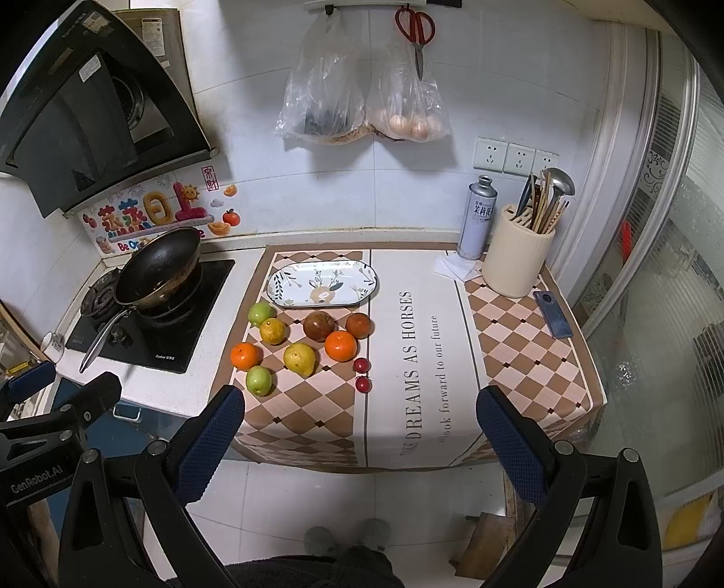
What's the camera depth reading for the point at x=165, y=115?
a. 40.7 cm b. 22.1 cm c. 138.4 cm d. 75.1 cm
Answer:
a
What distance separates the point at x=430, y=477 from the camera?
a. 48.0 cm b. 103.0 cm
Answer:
b
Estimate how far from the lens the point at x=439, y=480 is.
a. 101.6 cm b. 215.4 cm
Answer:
a
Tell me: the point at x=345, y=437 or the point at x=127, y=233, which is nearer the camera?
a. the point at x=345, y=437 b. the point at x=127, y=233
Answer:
a
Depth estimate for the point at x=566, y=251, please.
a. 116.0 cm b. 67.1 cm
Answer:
b
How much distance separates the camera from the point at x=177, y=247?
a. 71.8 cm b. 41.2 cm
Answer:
a
